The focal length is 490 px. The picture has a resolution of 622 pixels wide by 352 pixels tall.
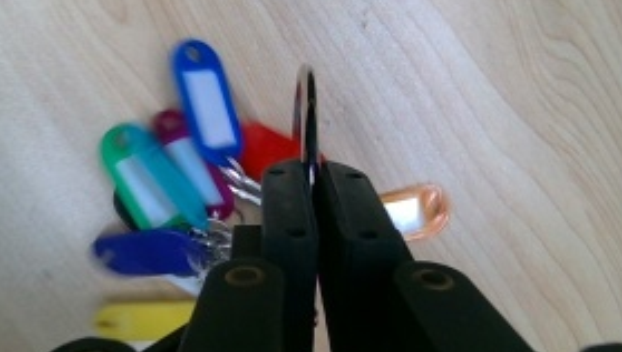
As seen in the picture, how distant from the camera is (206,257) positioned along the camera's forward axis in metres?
0.189

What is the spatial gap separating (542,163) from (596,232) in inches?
1.93

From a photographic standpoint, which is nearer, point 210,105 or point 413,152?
point 210,105

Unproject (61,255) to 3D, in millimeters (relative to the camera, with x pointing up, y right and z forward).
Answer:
(-31, -99, 184)

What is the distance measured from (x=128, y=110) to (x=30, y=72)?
37 millimetres

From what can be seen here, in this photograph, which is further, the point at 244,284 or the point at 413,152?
the point at 413,152

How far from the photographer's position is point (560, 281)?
0.246 m

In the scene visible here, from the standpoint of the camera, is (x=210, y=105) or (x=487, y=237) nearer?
(x=210, y=105)

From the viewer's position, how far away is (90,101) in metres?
0.176

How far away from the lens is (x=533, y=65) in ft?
0.721

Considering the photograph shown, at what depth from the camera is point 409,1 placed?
0.657 ft

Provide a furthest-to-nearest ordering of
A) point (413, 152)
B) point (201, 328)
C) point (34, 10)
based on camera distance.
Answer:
point (413, 152) > point (34, 10) > point (201, 328)

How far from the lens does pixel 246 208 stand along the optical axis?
19.4cm

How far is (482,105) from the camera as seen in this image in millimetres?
217

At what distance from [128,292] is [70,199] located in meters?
0.045

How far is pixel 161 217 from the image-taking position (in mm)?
182

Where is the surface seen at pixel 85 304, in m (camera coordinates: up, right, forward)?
(-0.053, -0.092, 0.190)

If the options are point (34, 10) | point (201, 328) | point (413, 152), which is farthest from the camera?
point (413, 152)

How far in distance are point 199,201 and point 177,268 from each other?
0.094 ft

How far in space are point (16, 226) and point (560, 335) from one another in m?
0.258

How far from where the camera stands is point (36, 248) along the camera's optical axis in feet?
0.595

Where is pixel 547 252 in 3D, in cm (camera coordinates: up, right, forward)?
(-3.7, 11.2, 24.1)

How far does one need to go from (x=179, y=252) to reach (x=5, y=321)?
77mm
